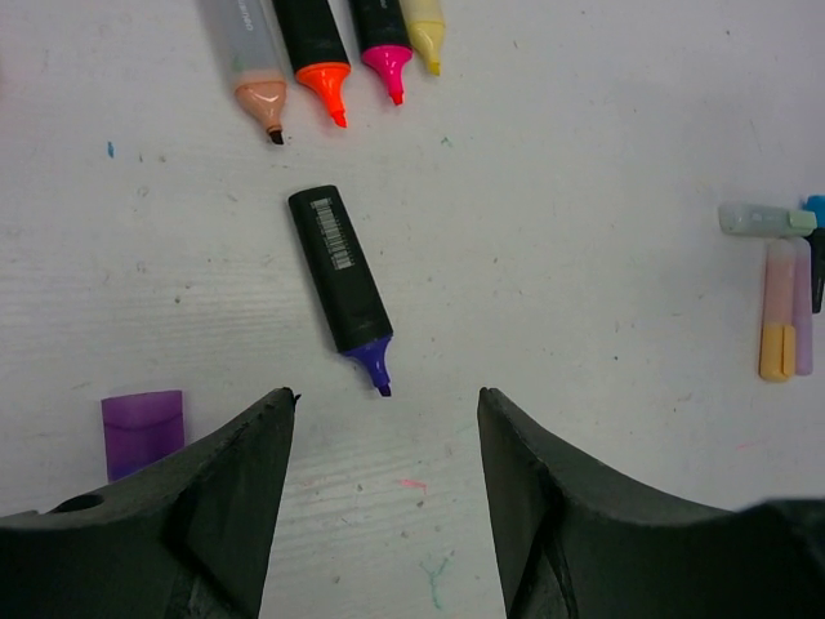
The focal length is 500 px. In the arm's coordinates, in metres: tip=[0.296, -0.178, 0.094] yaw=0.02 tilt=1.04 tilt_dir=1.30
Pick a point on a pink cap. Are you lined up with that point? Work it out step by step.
Pink cap: pixel (803, 310)
Where the gripper would land if lowered vertically: (313, 390)
Error right in the image ~ 0.398 m
Error up in the image ~ 0.063 m
Image right, in the arm's axes = (cos(yaw), sin(yaw)) = (cos(0.02), sin(0.02)) = (1.000, 0.020)
Image up, in the arm's axes = (-sin(yaw), cos(yaw)) = (-0.020, 1.000)
Move = error right * image right + error up * image up = 0.398 * (1.000, 0.020) + 0.063 * (-0.020, 1.000) = (0.397, 0.071) m
Target = tip + move = (0.296, -0.178) + (0.397, 0.071) = (0.693, -0.107) m
Length of the move = sqrt(0.397**2 + 0.071**2) = 0.403 m
Lined up (within 0.02 m)? 0.403 >= 0.02, so no
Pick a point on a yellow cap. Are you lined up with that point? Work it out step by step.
Yellow cap: pixel (777, 360)
Where the gripper would land if lowered vertically: (313, 390)
Error right in the image ~ 0.362 m
Error up in the image ~ 0.022 m
Image right, in the arm's axes = (cos(yaw), sin(yaw)) = (cos(0.02), sin(0.02)) = (1.000, 0.020)
Image up, in the arm's axes = (-sin(yaw), cos(yaw)) = (-0.020, 1.000)
Move = error right * image right + error up * image up = 0.362 * (1.000, 0.020) + 0.022 * (-0.020, 1.000) = (0.362, 0.029) m
Target = tip + move = (0.296, -0.178) + (0.362, 0.029) = (0.658, -0.149) m
Length of the move = sqrt(0.362**2 + 0.029**2) = 0.363 m
Lined up (within 0.02 m)? 0.363 >= 0.02, so no
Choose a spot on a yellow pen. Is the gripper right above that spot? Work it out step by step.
Yellow pen: pixel (431, 32)
Where the gripper would land if lowered vertically: (313, 390)
Error right in the image ~ 0.052 m
Error up in the image ~ 0.184 m
Image right, in the arm's axes = (cos(yaw), sin(yaw)) = (cos(0.02), sin(0.02)) = (1.000, 0.020)
Image up, in the arm's axes = (-sin(yaw), cos(yaw)) = (-0.020, 1.000)
Move = error right * image right + error up * image up = 0.052 * (1.000, 0.020) + 0.184 * (-0.020, 1.000) = (0.048, 0.185) m
Target = tip + move = (0.296, -0.178) + (0.048, 0.185) = (0.344, 0.007) m
Length of the move = sqrt(0.048**2 + 0.185**2) = 0.191 m
Lined up (within 0.02 m)? 0.191 >= 0.02, so no
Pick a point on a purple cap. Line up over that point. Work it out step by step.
Purple cap: pixel (142, 422)
Where the gripper would land if lowered vertically: (313, 390)
Error right in the image ~ -0.066 m
Error up in the image ~ -0.011 m
Image right, in the arm's axes = (cos(yaw), sin(yaw)) = (cos(0.02), sin(0.02)) = (1.000, 0.020)
Image up, in the arm's axes = (-sin(yaw), cos(yaw)) = (-0.020, 1.000)
Move = error right * image right + error up * image up = -0.066 * (1.000, 0.020) + (-0.011) * (-0.020, 1.000) = (-0.066, -0.012) m
Target = tip + move = (0.296, -0.178) + (-0.066, -0.012) = (0.230, -0.190) m
Length of the move = sqrt((-0.066)**2 + (-0.012)**2) = 0.067 m
Lined up to begin with (within 0.02 m)? 0.067 >= 0.02, so no
